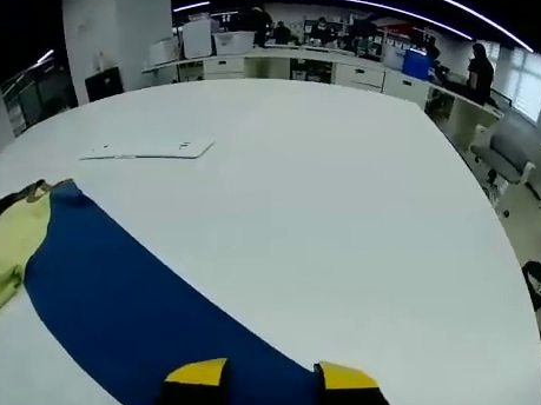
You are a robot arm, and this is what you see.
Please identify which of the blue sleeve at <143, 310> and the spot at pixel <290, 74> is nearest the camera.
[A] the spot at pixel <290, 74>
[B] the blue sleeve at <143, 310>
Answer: B
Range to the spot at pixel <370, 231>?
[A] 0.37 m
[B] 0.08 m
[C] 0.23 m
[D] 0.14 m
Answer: C
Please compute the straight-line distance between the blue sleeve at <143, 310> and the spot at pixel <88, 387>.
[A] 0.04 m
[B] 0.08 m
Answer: B
